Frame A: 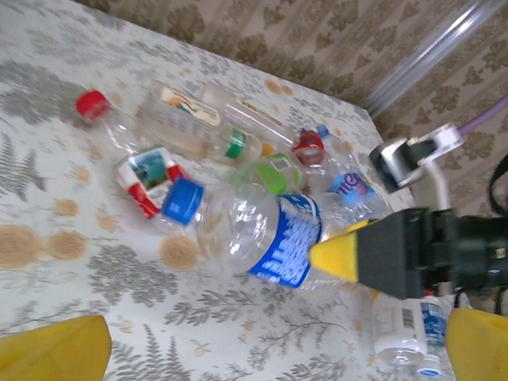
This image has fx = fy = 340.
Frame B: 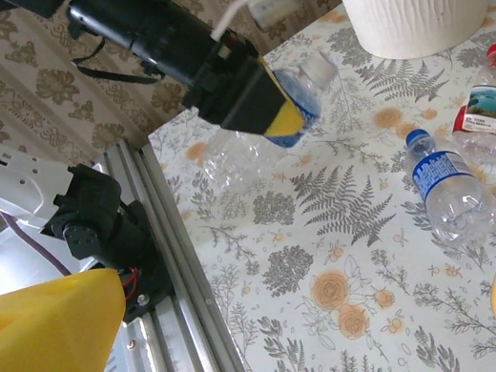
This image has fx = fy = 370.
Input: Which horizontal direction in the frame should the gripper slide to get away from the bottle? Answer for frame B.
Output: left
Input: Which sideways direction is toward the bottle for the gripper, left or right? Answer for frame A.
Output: left
